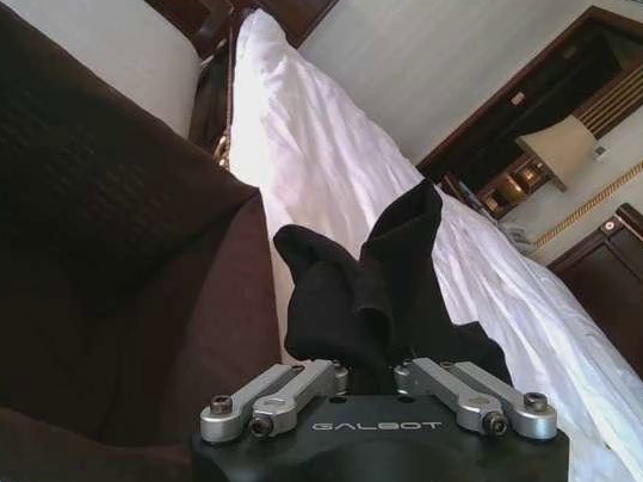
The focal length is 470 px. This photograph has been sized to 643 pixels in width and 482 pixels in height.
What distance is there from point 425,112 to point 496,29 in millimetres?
806

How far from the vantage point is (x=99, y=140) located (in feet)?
1.401

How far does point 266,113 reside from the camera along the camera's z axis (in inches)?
32.81

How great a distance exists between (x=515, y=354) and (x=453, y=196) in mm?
1886

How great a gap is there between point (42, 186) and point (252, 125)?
39.4 cm

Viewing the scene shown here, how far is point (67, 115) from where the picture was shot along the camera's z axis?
0.412m

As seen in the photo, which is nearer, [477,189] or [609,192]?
[609,192]

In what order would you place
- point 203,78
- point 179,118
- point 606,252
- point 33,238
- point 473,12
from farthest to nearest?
point 473,12
point 606,252
point 203,78
point 179,118
point 33,238

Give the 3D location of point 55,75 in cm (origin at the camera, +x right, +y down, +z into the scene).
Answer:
(-21.9, -13.6, 39.4)

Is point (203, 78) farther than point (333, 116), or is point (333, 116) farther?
point (203, 78)

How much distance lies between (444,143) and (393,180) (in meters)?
2.948

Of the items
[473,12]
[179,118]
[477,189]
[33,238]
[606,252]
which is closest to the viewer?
[33,238]

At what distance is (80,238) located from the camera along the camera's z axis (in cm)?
47.9

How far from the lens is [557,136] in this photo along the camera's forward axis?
268.5 cm

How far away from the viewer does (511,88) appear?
3720mm

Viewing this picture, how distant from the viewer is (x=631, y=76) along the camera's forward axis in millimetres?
2889

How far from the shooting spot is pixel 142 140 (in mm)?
434

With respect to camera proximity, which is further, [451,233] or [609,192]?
[609,192]

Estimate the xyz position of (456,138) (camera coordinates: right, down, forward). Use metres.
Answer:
(1.132, -0.855, 3.927)

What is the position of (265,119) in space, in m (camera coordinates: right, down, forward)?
(-0.095, -0.206, 0.810)

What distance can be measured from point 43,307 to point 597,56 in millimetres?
4213

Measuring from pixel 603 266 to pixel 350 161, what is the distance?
200.3 centimetres

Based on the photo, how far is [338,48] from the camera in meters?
3.510
